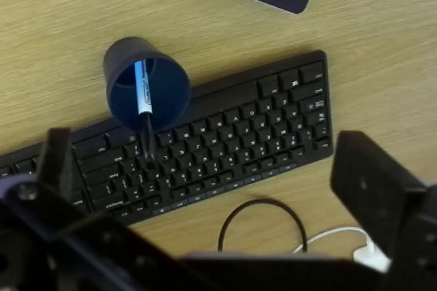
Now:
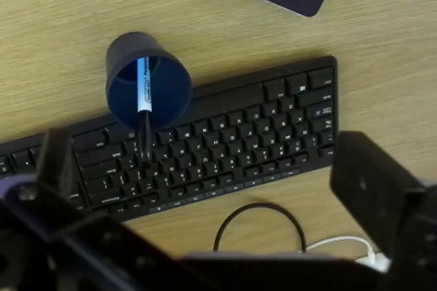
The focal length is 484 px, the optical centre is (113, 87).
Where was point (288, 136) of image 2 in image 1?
[283, 131]
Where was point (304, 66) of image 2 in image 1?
[295, 62]
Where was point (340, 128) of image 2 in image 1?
[334, 121]
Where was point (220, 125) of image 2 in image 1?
[218, 124]
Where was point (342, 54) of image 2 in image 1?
[330, 48]
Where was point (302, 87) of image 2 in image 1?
[294, 82]
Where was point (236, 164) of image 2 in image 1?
[235, 162]
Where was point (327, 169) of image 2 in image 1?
[324, 163]
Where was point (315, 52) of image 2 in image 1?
[304, 48]
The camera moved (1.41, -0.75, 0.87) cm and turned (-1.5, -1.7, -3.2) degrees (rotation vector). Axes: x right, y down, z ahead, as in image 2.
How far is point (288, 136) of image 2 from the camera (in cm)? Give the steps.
Match in image 1: (283, 131)
Lens distortion: small
Corrected for the turn = (283, 131) rotated by (1.5, 1.7, 3.2) degrees = (296, 129)
Parallax in x = 296 − 288 = 8 px, too small to triangulate
Depth ≈ 55.9 cm
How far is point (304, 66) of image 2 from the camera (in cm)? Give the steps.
Match in image 1: (295, 62)
Lens distortion: small
Corrected for the turn = (295, 62) rotated by (1.5, 1.7, 3.2) degrees = (313, 60)
Parallax in x = 313 − 304 = 9 px, too small to triangulate
Depth ≈ 52.6 cm
